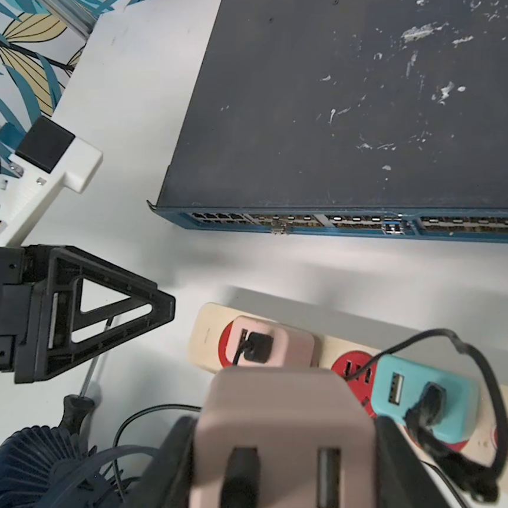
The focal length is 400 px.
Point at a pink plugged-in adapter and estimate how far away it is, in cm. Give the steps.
Location: (290, 413)
Opposite edges: (193, 456), (375, 455)
Span in the image = √((375 - 193)² + (456 - 455)²) = 182 px
Actual span ≈ 3.7 cm
Distance from the camera = focal length · actual span / span in the image = 400 · 3.7 / 182 = 8.1 cm
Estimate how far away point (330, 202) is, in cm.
27.7
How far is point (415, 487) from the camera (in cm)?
7.1
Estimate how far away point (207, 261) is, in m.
0.371
